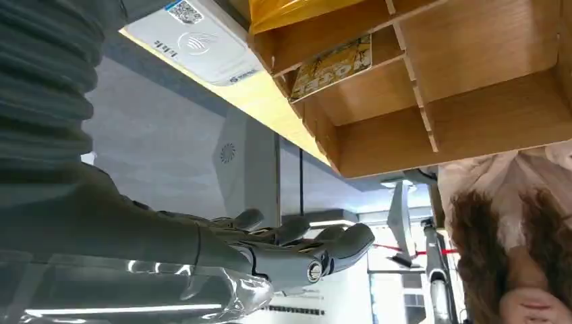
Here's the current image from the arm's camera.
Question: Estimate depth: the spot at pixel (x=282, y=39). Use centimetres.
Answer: Relative to the camera, the spot at pixel (x=282, y=39) sits at a depth of 24.3 centimeters.

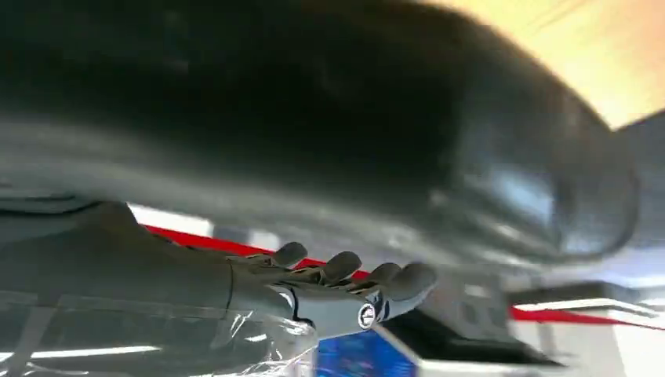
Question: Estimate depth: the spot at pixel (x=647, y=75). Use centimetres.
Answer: Relative to the camera, the spot at pixel (x=647, y=75) sits at a depth of 35.0 centimeters.

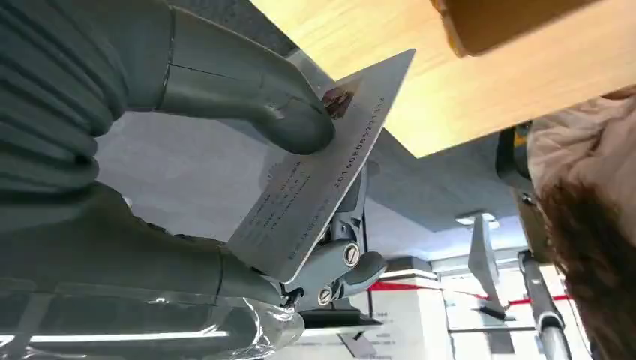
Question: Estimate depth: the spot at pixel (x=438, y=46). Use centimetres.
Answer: Relative to the camera, the spot at pixel (x=438, y=46) sits at a depth of 37.0 centimeters.

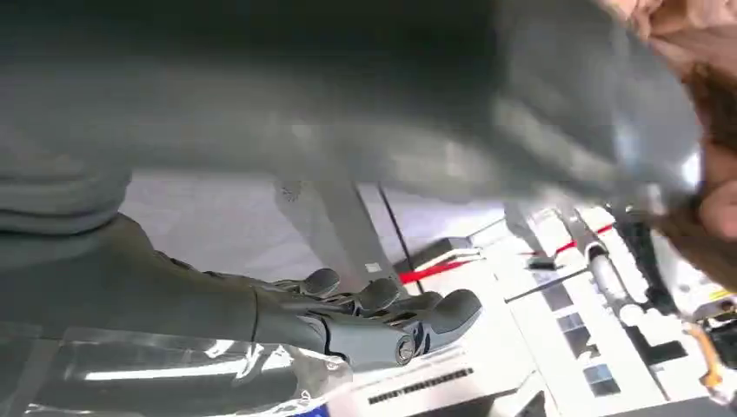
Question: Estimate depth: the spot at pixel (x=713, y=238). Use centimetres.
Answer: Relative to the camera, the spot at pixel (x=713, y=238) sits at a depth of 65.7 centimeters.

